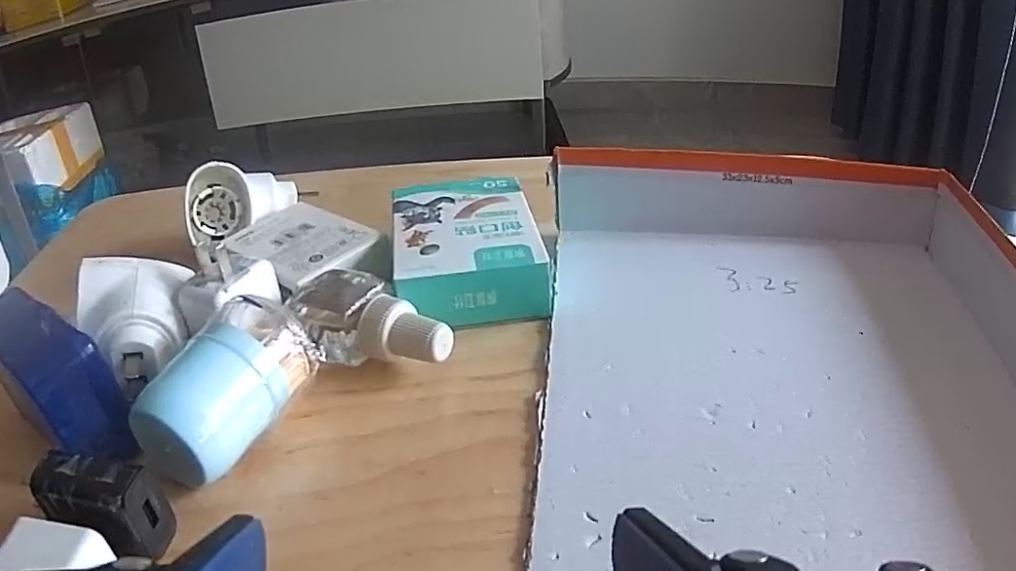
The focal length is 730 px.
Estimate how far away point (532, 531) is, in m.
0.227
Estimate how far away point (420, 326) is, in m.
0.297
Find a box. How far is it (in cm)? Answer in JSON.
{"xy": [470, 258], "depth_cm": 33.1}
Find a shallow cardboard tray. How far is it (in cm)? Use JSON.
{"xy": [815, 363], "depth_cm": 28.4}
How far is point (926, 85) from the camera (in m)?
1.078
